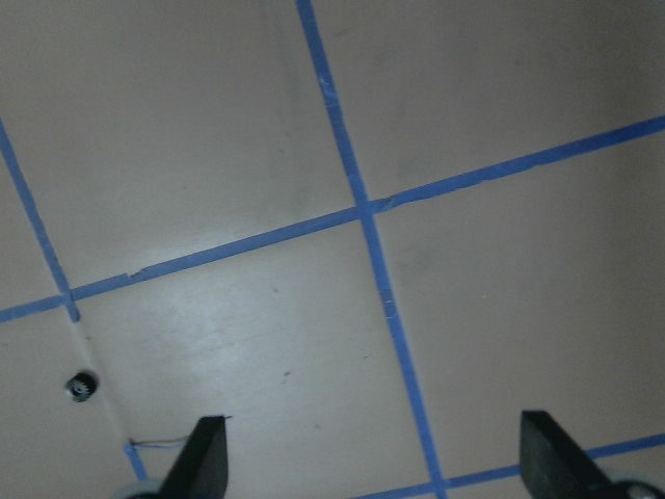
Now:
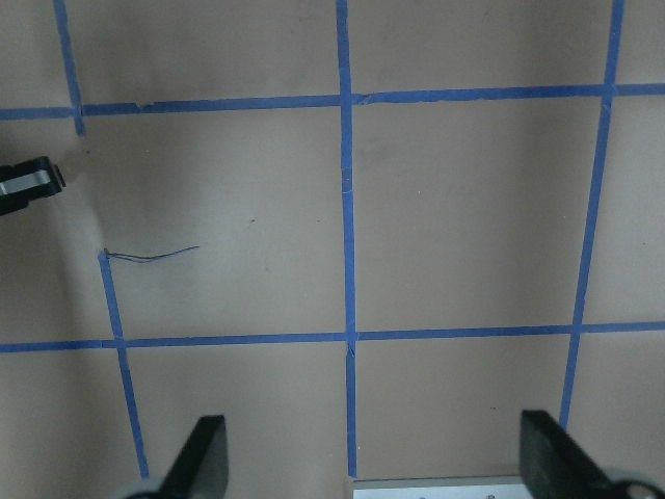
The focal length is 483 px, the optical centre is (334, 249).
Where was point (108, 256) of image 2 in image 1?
[134, 445]
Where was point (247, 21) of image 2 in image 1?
[226, 152]
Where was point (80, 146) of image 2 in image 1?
[79, 333]
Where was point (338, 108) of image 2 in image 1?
[357, 222]
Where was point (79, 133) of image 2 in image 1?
[75, 320]
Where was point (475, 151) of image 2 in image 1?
[544, 231]
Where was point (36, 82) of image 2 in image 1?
[18, 276]
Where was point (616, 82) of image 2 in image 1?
out of view
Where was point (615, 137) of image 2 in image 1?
out of view
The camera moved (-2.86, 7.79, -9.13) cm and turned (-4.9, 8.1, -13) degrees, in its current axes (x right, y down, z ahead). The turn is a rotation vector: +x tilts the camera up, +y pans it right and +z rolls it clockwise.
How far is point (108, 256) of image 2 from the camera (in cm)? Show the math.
Match in image 1: (134, 445)
Lens distortion: small
Corrected for the turn = (134, 445) rotated by (4.9, -8.1, 13) degrees = (18, 352)
Parallax in y = 352 - 256 = 96 px
Pixels from centre = 352 - 249 = 103 px
Depth = (focal length * move down - pixels from centre * move ahead) / parallax = (483 * 7.79 - 103 * (-9.13)) / 96 = (3762.57 - (-940.39)) / 96 = 4702.96 / 96 = 49.0 cm
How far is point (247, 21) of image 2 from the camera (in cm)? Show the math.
Match in image 1: (226, 152)
Lens distortion: small
Corrected for the turn = (226, 152) rotated by (4.9, -8.1, 13) degrees = (180, 72)
Parallax in x = 180 - 247 = -67 px
Pixels from centre = 180 - 334 = -154 px
Depth = (focal length * move right - pixels from centre * move ahead) / parallax = (483 * (-2.86) - (-154) * (-9.13)) / (-67) = (-1381.38 - 1406.02) / (-67) = -2787.4 / (-67) = 41.6 cm
